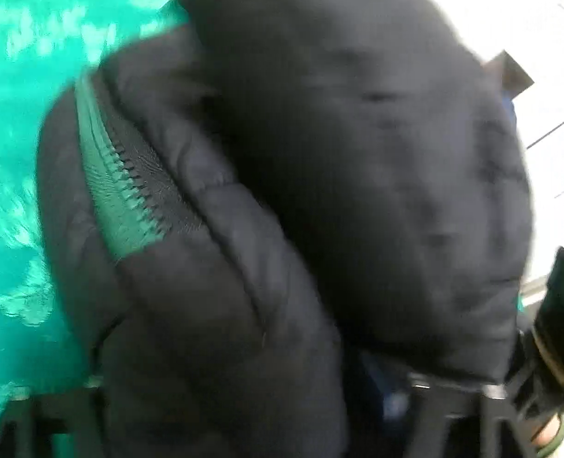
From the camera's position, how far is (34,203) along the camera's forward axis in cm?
11.9

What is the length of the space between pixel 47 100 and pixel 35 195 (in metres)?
0.074

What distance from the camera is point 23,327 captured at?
0.314 ft

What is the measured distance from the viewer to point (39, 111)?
12.9 centimetres

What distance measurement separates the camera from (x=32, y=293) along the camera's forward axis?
4.13 inches

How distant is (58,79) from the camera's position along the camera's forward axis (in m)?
0.142

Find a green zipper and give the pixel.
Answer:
[119, 192]

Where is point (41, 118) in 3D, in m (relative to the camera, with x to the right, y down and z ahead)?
(-0.155, -0.079, 0.129)

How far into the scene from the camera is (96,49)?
167mm

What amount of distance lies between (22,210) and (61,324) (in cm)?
7.0

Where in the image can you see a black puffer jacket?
(303,183)

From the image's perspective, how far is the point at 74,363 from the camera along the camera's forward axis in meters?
0.106

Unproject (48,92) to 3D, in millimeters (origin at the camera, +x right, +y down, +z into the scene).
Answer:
(-160, -103, 135)

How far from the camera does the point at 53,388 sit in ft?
0.308
